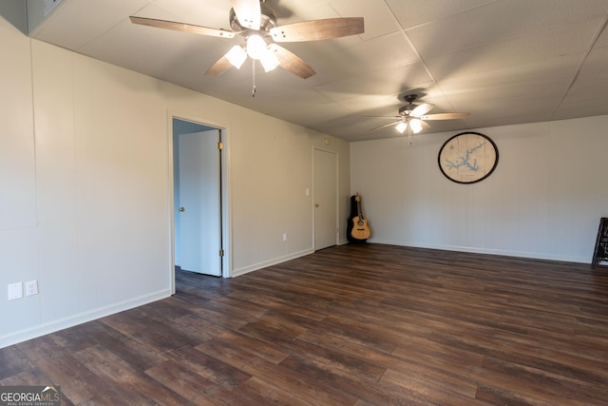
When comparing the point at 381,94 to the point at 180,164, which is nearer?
the point at 381,94

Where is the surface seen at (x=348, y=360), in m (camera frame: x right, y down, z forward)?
(0.30, 1.08, 2.00)

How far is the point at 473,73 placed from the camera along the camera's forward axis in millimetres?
2895

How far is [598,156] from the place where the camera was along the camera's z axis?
4.52 meters

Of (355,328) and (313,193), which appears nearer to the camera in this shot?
(355,328)

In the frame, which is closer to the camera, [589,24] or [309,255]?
[589,24]

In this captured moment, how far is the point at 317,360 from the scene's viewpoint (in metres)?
2.00

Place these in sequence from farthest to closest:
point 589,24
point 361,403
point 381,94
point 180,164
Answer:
point 180,164
point 381,94
point 589,24
point 361,403

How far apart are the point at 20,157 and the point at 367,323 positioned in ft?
10.0

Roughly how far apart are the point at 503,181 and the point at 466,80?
294 cm

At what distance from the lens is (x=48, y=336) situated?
2334mm

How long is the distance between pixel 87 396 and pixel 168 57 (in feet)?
8.36

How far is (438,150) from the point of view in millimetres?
5715

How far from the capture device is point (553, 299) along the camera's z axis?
3.09 meters

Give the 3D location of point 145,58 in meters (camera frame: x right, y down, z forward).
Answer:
(-1.41, -1.28, 2.61)

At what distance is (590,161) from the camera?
4.57 meters

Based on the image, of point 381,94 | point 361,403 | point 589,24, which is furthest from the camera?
point 381,94

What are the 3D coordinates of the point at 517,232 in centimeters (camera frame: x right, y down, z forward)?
(371, 51, 511)

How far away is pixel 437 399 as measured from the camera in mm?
1623

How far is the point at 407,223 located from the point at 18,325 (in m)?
5.85

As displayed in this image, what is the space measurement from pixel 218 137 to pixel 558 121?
5342 mm

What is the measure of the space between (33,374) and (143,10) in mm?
2433

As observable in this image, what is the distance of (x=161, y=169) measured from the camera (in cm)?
313
